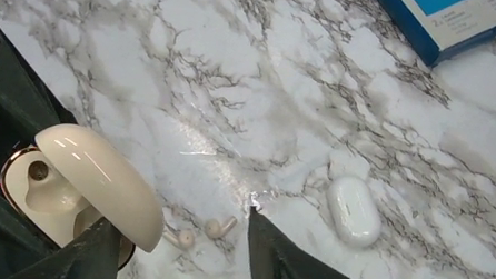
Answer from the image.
<question>The small beige earbud seen at 214,229: nearer than 4in to the end effector's fingertips? Format: JSON</question>
<answer>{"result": false}</answer>
<question>Does the beige charging case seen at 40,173 lie on the left-hand or right-hand side of the gripper? Format: JSON</question>
<answer>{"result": "left"}</answer>
